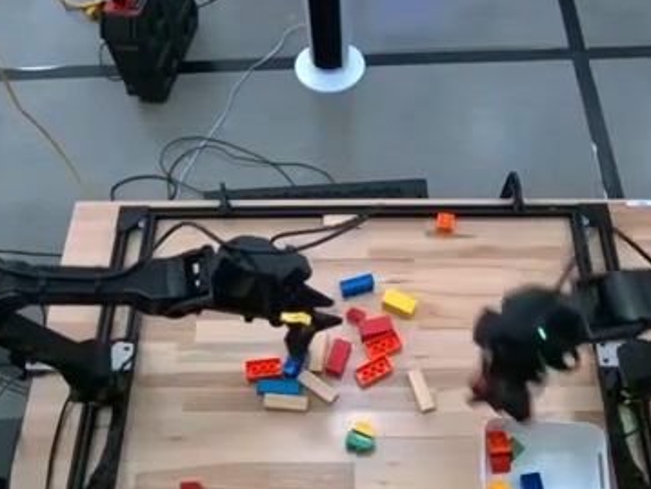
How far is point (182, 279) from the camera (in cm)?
74.8
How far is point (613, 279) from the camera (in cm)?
66.7
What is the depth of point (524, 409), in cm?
69.6
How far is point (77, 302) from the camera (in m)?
0.71
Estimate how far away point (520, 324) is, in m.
0.66
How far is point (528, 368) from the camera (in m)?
0.74
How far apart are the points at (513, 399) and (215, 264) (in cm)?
40.5
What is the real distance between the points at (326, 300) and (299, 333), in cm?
13.9
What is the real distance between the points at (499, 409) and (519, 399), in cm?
2.7
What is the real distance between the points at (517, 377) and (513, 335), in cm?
5.5
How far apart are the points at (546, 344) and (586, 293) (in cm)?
8.4
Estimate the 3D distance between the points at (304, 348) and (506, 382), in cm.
27.1
